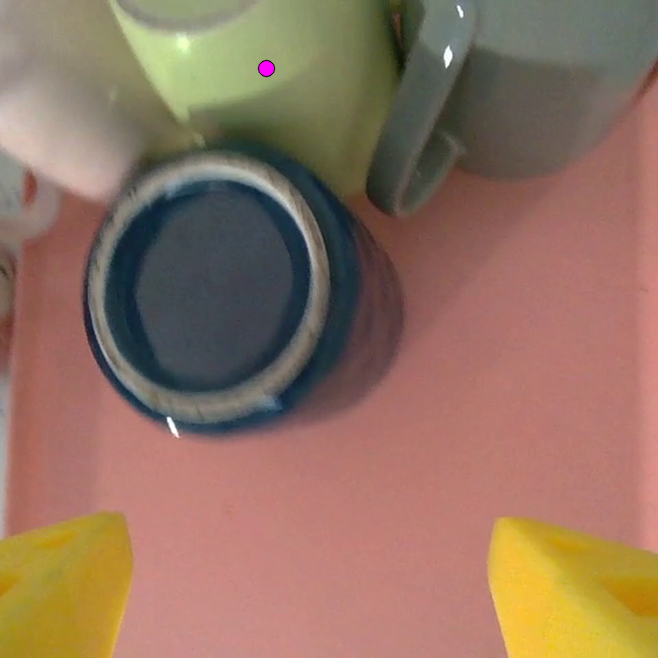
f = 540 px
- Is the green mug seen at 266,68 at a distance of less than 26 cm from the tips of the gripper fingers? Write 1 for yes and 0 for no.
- 1
